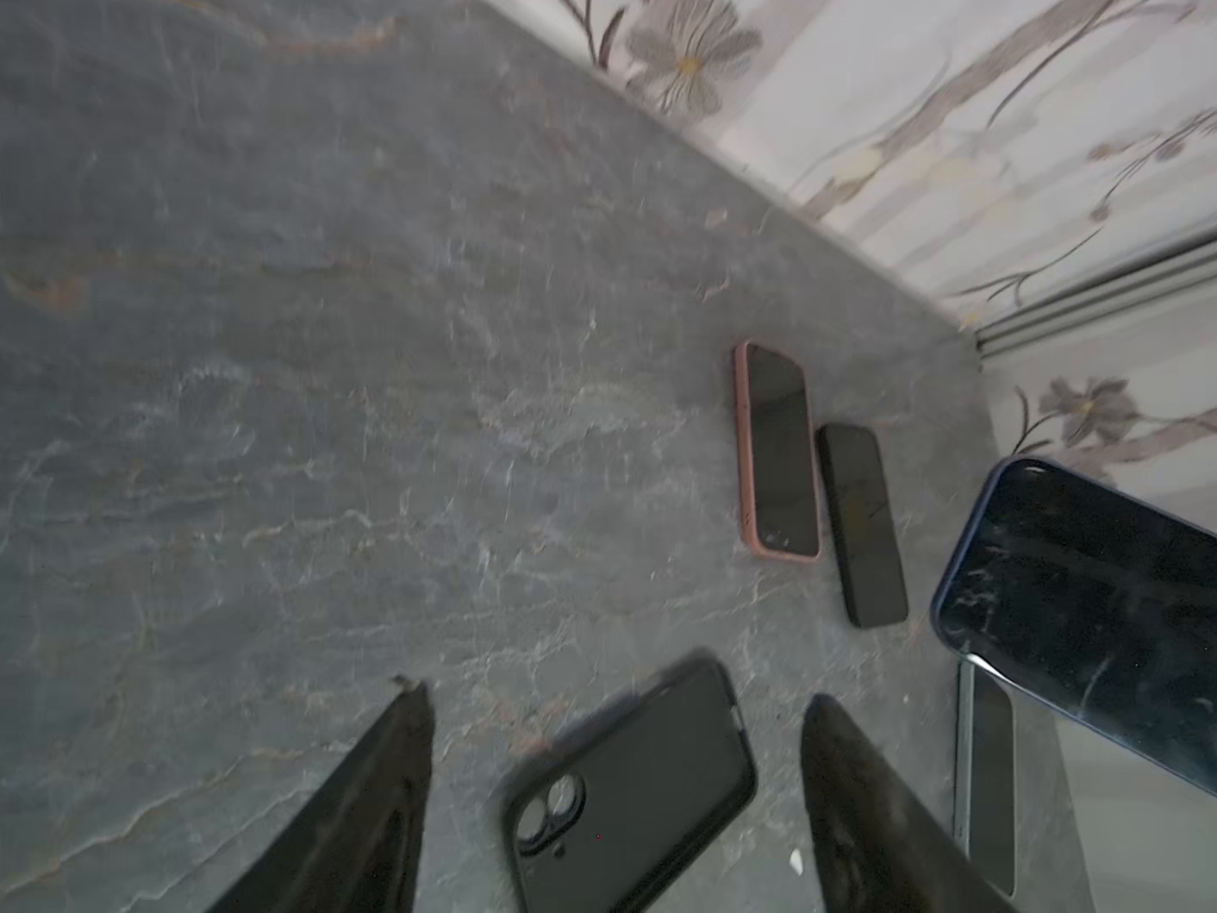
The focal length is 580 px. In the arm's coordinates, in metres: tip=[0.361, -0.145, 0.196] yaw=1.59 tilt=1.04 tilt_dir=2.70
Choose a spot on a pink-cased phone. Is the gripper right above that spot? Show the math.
Pink-cased phone: at (739, 358)
Going straight down, the gripper lands at: (327, 689)
Offset right in the image ≈ 0.248 m
Offset up in the image ≈ 0.204 m
Image right, in the arm's axes = (cos(yaw), sin(yaw)) = (cos(1.59), sin(1.59)) = (-0.019, 1.000)
Image up, in the arm's axes = (-sin(yaw), cos(yaw)) = (-1.000, -0.019)
Move = offset right × image right + offset up × image up = 0.248 × (-0.019, 1.000) + 0.204 × (-1.000, -0.019) = (-0.209, 0.244) m
New position = tip + move = (0.361, -0.145) + (-0.209, 0.244) = (0.152, 0.099) m
Distance to move = √((-0.209)² + 0.244²) = 0.321 m
Lined up (within 0.02 m)? 0.321 ≥ 0.02, so no
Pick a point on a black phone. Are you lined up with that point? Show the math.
Black phone: at (849, 451)
Going straight down, the gripper lands at: (327, 689)
Offset right in the image ≈ 0.369 m
Offset up in the image ≈ 0.158 m
Image right, in the arm's axes = (cos(yaw), sin(yaw)) = (cos(1.59), sin(1.59)) = (-0.019, 1.000)
Image up, in the arm's axes = (-sin(yaw), cos(yaw)) = (-1.000, -0.019)
Move = offset right × image right + offset up × image up = 0.369 × (-0.019, 1.000) + 0.158 × (-1.000, -0.019) = (-0.165, 0.366) m
New position = tip + move = (0.361, -0.145) + (-0.165, 0.366) = (0.196, 0.221) m
Distance to move = √((-0.165)² + 0.366²) = 0.401 m
Lined up (within 0.02 m)? 0.401 ≥ 0.02, so no
